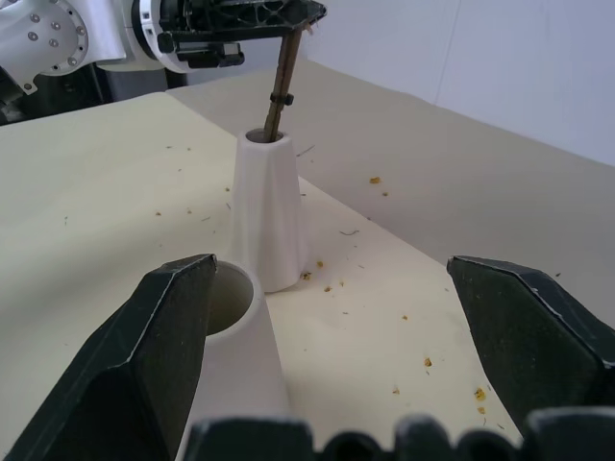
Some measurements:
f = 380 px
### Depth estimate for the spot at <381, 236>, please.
~42.8 centimeters

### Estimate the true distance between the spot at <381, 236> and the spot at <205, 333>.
~35.2 centimeters

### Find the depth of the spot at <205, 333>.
~9.5 centimeters

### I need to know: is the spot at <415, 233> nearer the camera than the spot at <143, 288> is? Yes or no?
No

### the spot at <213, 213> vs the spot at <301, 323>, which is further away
The spot at <213, 213>

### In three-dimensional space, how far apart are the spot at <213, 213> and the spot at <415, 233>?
~23.5 centimeters

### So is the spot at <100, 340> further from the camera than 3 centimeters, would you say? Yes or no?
Yes

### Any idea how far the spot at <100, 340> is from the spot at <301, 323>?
~27.9 centimeters

